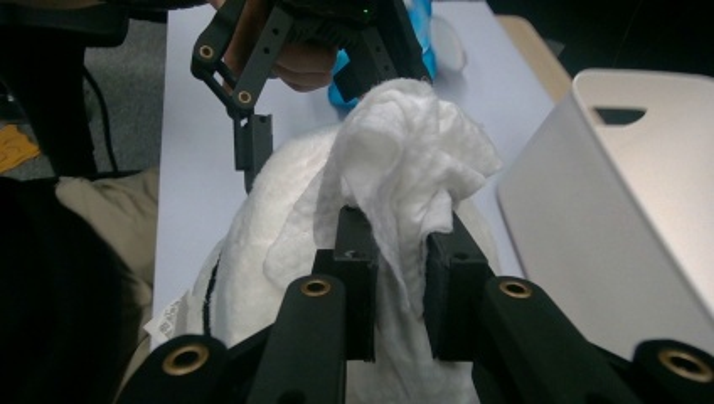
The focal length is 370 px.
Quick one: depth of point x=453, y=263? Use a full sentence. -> The camera sees point x=453, y=263 at a depth of 7.1 cm.
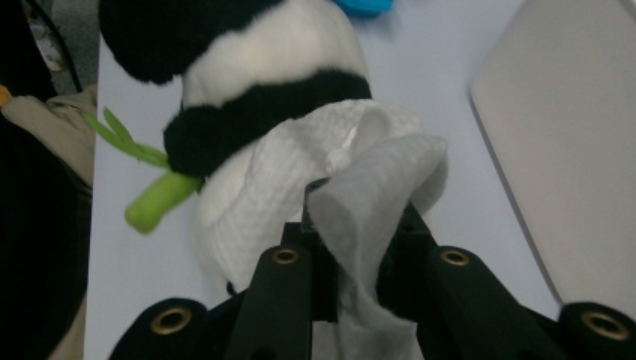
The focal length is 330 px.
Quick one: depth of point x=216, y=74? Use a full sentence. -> The camera sees point x=216, y=74 at a depth of 14.4 cm.
